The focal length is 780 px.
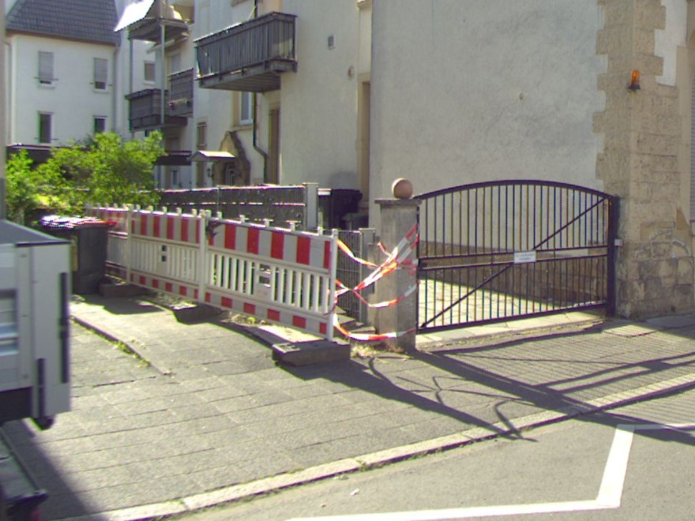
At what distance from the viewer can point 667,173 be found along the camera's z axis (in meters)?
9.71

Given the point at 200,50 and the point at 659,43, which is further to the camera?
the point at 200,50

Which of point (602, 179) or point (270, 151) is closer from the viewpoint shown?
point (602, 179)

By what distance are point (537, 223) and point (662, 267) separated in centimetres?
183

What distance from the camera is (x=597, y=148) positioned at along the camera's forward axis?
984cm

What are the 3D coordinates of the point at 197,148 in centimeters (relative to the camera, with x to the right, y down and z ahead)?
(-473, -345, 2572)

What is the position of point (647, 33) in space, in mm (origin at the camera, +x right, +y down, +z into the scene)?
(3751, -2737, 9308)

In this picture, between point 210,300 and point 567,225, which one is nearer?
point 210,300

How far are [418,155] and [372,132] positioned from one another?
143cm

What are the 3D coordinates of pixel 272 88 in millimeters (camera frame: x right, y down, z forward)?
(-2020, -4456, 21346)

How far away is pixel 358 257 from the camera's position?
327 inches

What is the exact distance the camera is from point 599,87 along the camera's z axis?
9.75 m

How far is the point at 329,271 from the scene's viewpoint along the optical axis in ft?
29.1

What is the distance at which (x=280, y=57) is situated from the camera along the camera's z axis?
682 inches

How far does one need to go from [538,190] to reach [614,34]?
233 centimetres

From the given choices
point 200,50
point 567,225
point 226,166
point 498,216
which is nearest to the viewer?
point 567,225

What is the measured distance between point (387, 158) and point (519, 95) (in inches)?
133

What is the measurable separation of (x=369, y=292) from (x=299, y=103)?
1003 cm

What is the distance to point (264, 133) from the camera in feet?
71.4

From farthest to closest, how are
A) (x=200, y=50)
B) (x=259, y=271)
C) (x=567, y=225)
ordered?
(x=200, y=50) > (x=567, y=225) > (x=259, y=271)

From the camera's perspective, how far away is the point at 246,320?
842 centimetres

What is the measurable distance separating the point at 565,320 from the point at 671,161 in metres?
2.61

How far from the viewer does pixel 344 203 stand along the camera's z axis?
1509 cm
